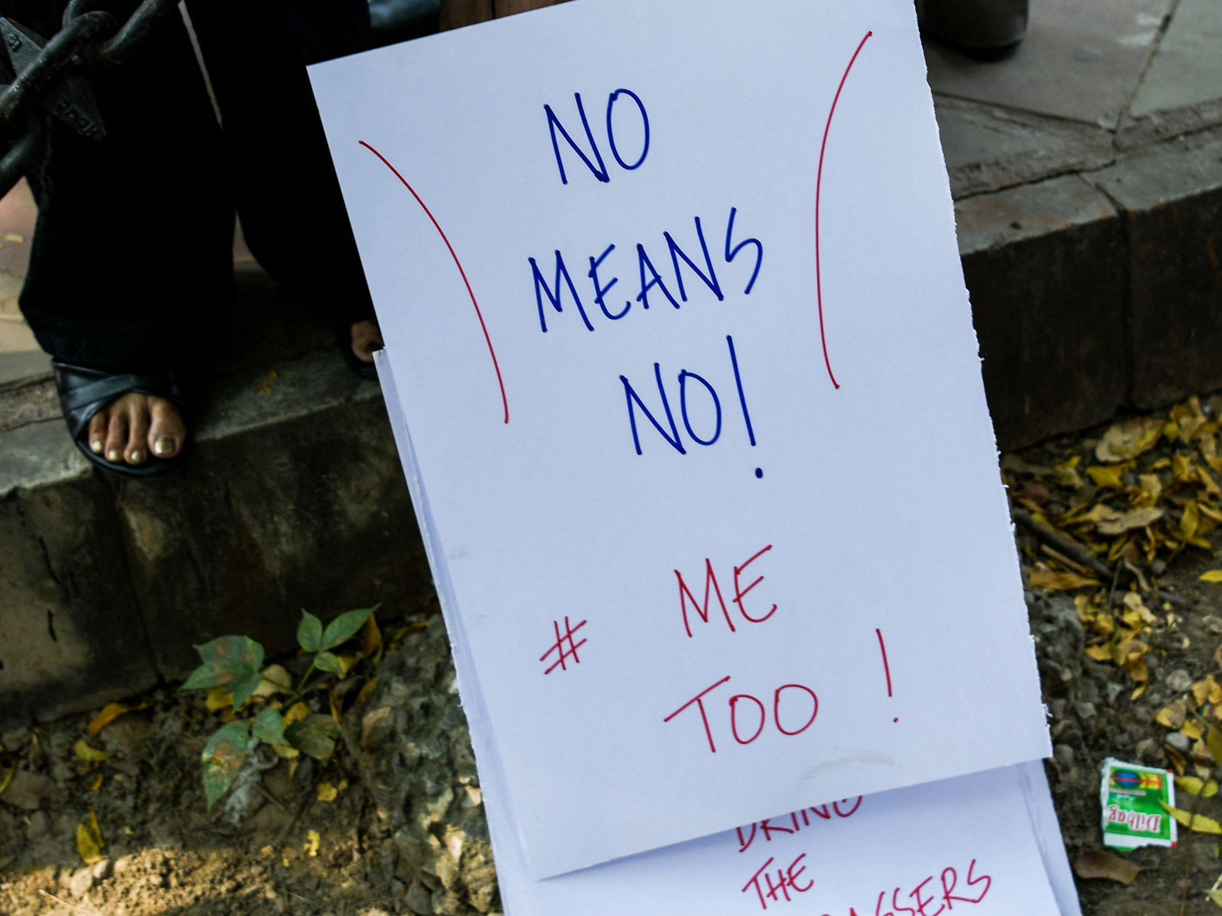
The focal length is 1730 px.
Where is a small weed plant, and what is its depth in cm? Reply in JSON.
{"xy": [269, 684], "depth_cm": 155.3}
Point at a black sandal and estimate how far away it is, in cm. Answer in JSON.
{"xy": [100, 395], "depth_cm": 144.7}
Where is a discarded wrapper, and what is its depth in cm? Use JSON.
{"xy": [1137, 805], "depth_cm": 142.5}
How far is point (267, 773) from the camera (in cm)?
149.7
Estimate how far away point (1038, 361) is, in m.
1.656
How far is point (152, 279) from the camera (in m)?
1.446
